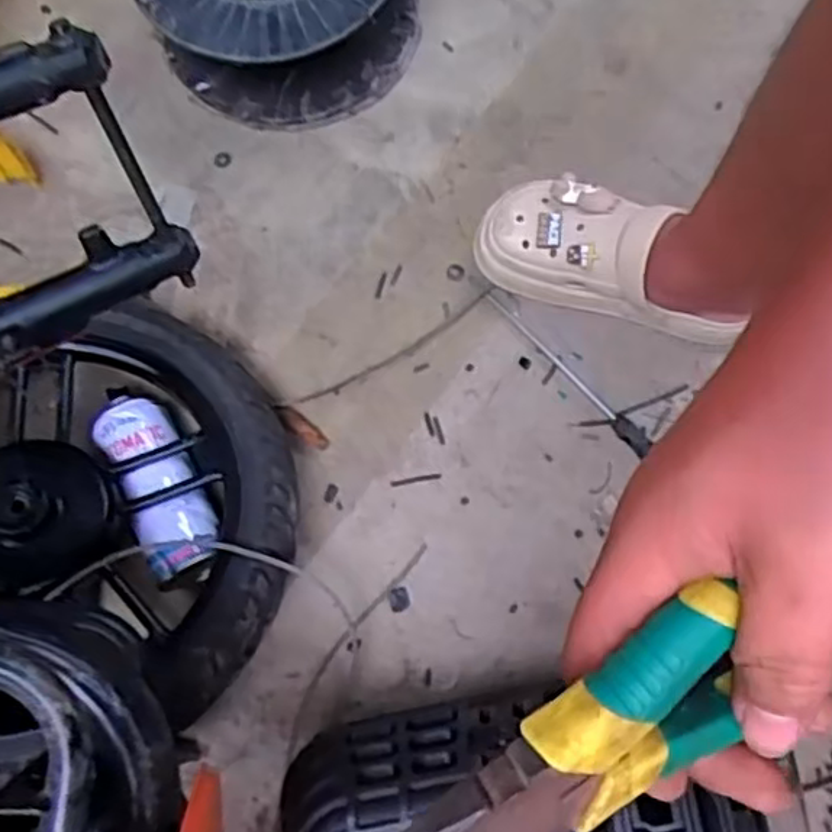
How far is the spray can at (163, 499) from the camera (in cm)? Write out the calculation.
Edges: (113, 391), (195, 569)
Real size ≈ 16.9 cm
Size in pixels = √((195 - 113)² + (569 - 391)²) = 196 px
Focal length ≈ 850 px
Depth = focal length × real size / size in pixels = 850 × 16.9 / 196 = 73.3 cm
